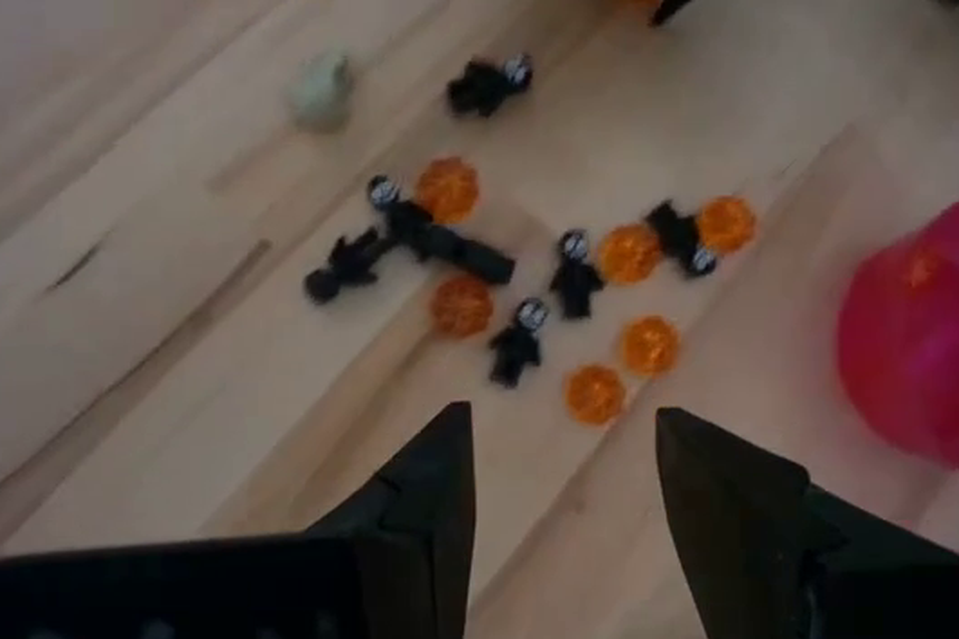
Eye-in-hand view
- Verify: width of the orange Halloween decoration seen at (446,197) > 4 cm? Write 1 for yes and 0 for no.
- 0
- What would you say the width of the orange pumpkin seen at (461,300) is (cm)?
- Just about 2.3 cm.
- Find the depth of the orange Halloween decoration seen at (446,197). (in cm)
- Roughly 22.3 cm from the viewpoint.
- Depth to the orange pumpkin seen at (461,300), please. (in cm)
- Looks like 22.0 cm.
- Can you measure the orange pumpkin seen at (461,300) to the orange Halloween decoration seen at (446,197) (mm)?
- It's about 40 mm.
